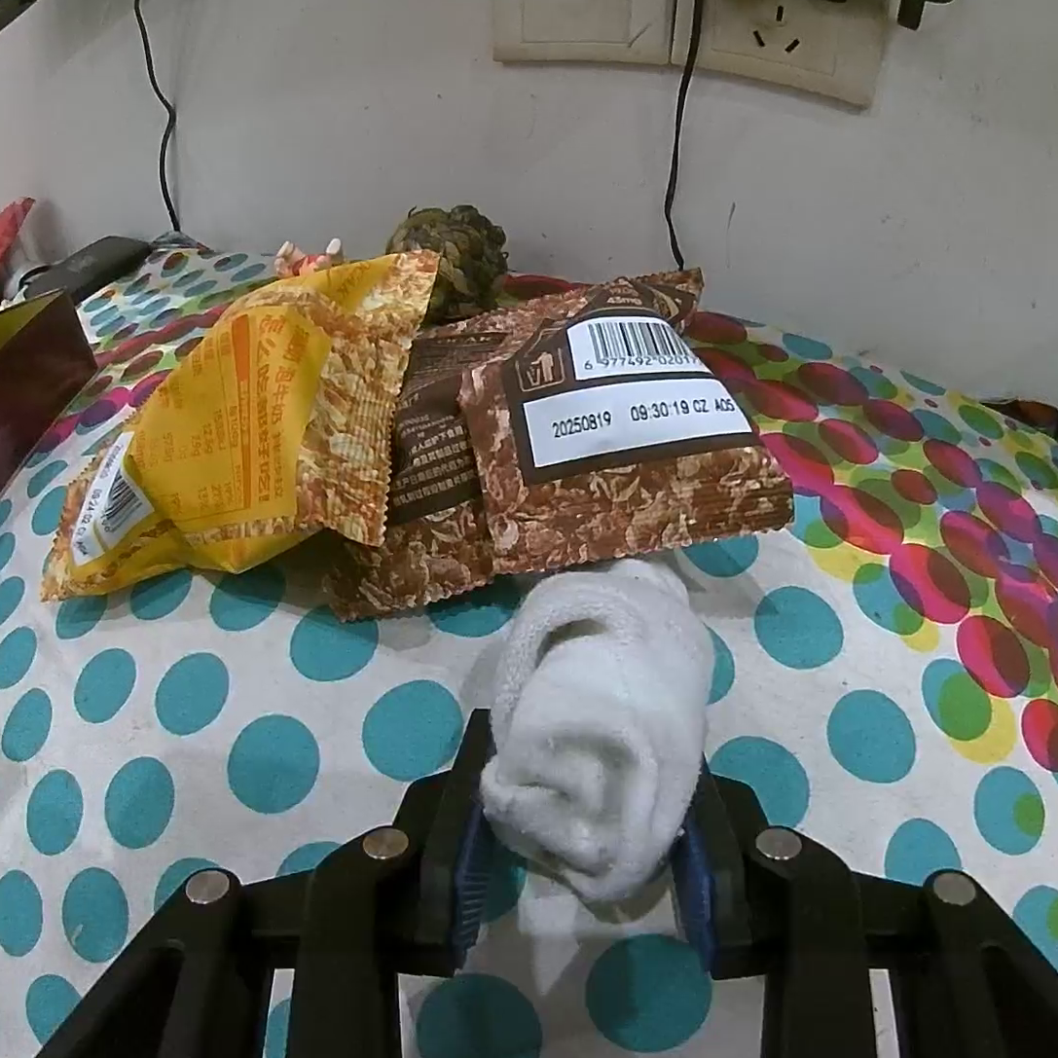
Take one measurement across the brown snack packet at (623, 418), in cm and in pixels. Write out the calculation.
Actual size ≈ 5.8 cm
Endpoints: (473, 449), (731, 397)
Apparent size = √((731 - 473)² + (449 - 397)²) = 263 px
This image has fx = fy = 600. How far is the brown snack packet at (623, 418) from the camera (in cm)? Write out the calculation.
Distance from the camera = focal length · actual size / apparent size = 600 · 5.8 / 263 = 13.2 cm
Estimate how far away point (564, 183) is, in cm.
24.4
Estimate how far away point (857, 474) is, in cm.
18.9
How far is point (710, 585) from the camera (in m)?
0.16
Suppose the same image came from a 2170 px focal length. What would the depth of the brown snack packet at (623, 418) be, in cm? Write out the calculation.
Distance from the camera = focal length · actual size / apparent size = 2170 · 5.8 / 263 = 47.9 cm
